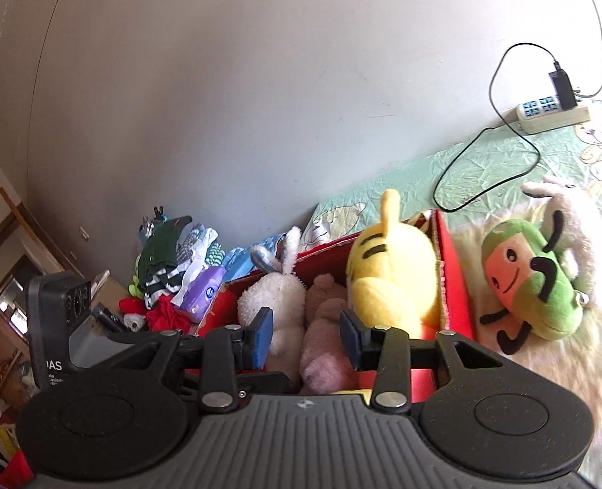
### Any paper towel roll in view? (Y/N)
N

### Compare the depth of pixel column 112, row 295 and pixel column 101, row 27. Which is farther?
Pixel column 112, row 295 lies farther out.

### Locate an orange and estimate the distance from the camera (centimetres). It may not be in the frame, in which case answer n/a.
n/a

### Locate a green plush with one point. It may not be in the frame, in which case answer n/a.
column 532, row 276

